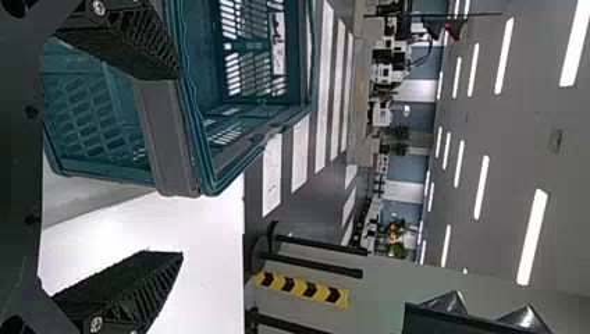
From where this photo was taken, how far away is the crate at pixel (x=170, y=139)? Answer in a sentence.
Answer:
From the viewpoint of this photo, the crate at pixel (x=170, y=139) is 0.7 feet away.
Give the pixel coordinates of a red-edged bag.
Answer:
I can't find the red-edged bag in this picture.
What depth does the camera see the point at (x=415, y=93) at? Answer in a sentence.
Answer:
The camera is separated from the point at (x=415, y=93) by 43.1 feet.
